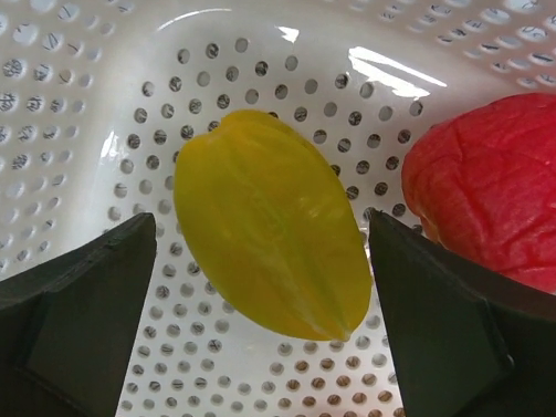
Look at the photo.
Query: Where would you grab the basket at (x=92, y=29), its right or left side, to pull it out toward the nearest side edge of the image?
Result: left
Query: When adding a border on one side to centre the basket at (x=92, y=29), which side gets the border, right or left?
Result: left
